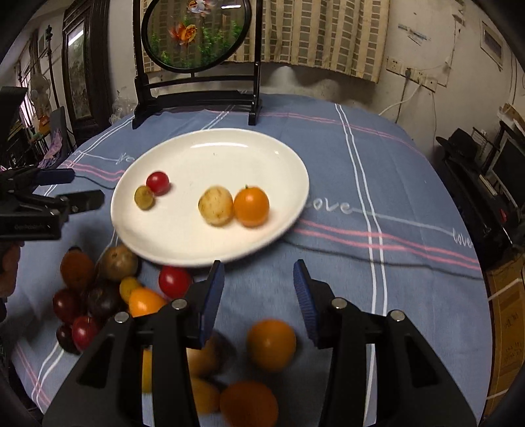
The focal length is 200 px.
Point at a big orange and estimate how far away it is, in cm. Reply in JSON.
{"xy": [250, 203], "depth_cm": 19.7}
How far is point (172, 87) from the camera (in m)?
1.036
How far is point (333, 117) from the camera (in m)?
0.443
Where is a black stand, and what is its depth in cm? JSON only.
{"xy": [148, 105], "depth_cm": 47.3}
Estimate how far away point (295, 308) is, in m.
0.161
